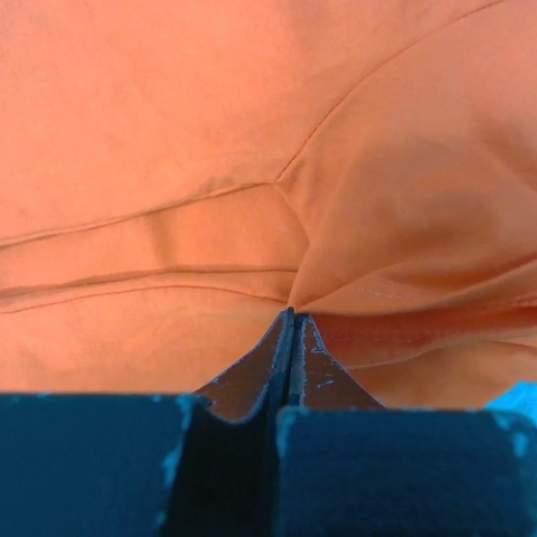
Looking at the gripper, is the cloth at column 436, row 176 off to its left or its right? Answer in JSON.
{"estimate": "right"}
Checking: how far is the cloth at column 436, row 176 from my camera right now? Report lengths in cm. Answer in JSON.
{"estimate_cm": 16.8}
